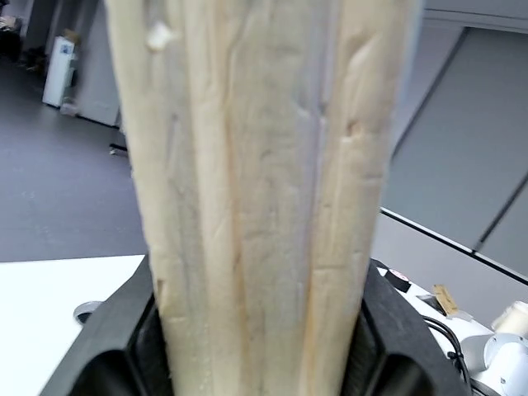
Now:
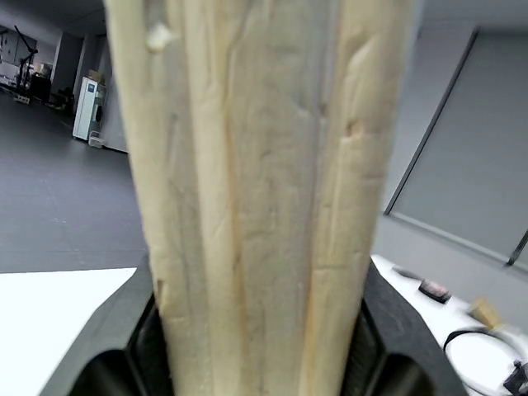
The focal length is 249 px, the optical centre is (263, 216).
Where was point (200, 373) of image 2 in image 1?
moved
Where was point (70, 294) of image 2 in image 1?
[26, 286]
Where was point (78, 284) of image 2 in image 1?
[35, 275]
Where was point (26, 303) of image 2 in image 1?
out of view
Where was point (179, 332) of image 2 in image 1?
moved
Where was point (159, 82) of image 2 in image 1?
moved
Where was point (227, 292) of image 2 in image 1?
moved
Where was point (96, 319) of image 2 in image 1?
on the gripper
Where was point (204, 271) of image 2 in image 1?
moved
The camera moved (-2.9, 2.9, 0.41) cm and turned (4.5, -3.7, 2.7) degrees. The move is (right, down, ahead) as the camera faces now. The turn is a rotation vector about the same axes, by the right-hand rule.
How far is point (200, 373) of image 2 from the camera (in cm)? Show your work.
Match in image 1: it moved, so can't triangulate
Depth ≈ 6.6 cm
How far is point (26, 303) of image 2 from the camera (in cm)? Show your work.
Match in image 1: out of view, so can't triangulate
Depth ≈ 30.5 cm
